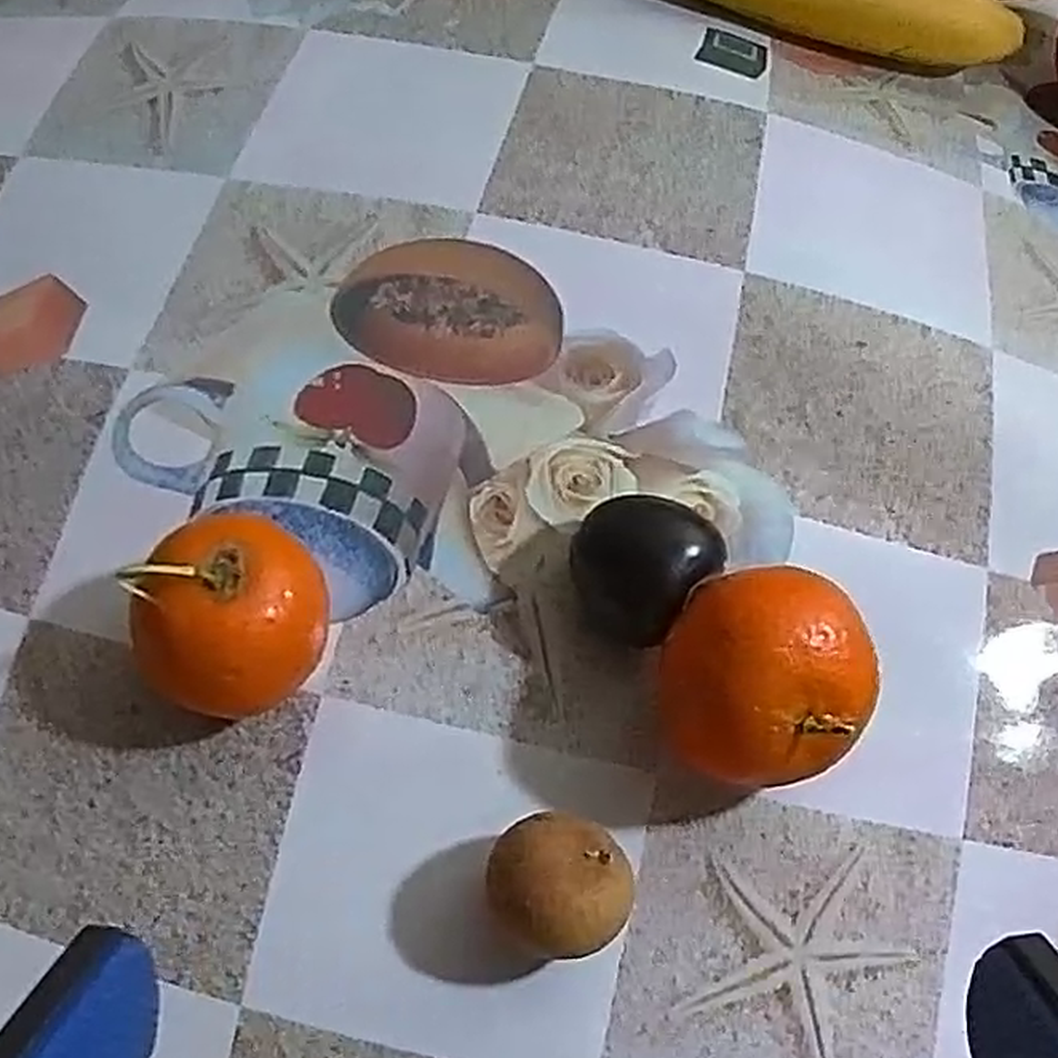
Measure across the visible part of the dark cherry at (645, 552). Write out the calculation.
Physical span ≈ 2.7 cm
Edge pixels: (590, 616), (687, 505)
Apparent span = √((687 − 590)² + (616 − 505)²) = 147 px
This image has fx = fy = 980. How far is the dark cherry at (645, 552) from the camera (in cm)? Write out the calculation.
Depth = focal length × physical span ÷ apparent span = 980 × 2.7 ÷ 147 = 18.0 cm
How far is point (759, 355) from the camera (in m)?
0.22
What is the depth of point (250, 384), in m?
0.20
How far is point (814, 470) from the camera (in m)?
0.21
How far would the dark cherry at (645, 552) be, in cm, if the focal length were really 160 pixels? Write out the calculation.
Depth = focal length × physical span ÷ apparent span = 160 × 2.7 ÷ 147 = 2.9 cm
